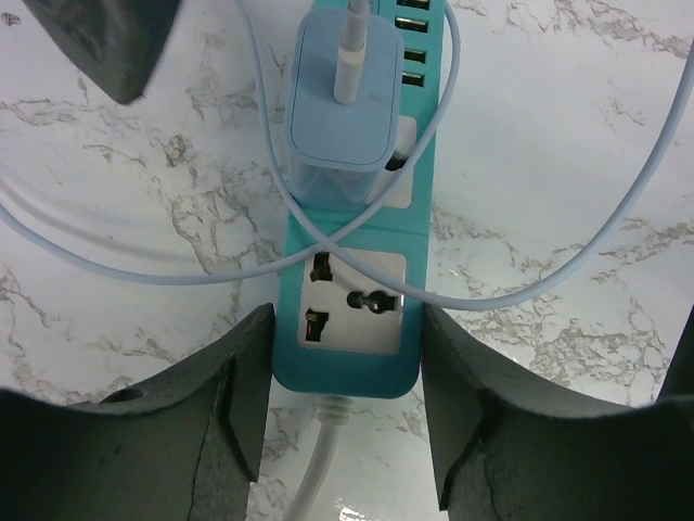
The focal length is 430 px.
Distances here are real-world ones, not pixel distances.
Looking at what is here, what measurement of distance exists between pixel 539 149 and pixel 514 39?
54 mm

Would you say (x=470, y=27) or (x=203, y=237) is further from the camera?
(x=470, y=27)

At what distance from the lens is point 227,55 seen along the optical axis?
17.7 cm

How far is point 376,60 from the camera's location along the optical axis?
106 mm

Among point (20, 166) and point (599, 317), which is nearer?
point (20, 166)

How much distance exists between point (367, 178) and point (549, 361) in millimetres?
123

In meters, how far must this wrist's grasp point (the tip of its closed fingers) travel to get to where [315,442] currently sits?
0.053

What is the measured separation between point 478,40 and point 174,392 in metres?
0.194

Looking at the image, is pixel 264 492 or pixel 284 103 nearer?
pixel 264 492

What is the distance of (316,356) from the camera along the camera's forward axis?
0.135 meters

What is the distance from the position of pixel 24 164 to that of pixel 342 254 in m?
0.130

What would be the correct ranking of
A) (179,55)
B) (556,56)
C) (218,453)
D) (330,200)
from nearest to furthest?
(218,453) < (330,200) < (179,55) < (556,56)

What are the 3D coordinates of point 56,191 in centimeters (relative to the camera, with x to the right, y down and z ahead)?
(-11.3, -2.7, 16.1)

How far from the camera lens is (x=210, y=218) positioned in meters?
0.167

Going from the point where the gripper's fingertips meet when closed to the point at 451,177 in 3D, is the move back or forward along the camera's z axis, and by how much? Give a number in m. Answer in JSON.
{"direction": "forward", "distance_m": 0.034}

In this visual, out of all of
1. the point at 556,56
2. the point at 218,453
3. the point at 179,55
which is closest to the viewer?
the point at 218,453

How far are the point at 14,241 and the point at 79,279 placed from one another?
0.028 metres

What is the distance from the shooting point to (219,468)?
0.275ft

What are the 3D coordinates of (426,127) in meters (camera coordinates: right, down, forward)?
(0.026, -0.047, 0.148)

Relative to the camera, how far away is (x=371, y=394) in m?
0.136

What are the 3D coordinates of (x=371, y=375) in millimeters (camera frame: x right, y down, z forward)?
(6, 36, 136)

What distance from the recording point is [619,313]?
18.5 centimetres

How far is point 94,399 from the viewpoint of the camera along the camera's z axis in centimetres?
15.3

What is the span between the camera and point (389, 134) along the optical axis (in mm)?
105

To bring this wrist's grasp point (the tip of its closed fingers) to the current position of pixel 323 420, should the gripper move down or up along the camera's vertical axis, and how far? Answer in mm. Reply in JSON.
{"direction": "down", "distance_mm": 36}

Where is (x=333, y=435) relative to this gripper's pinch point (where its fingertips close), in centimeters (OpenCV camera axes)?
(-0.6, 4.7, 1.0)

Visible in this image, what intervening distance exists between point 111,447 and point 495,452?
59 mm
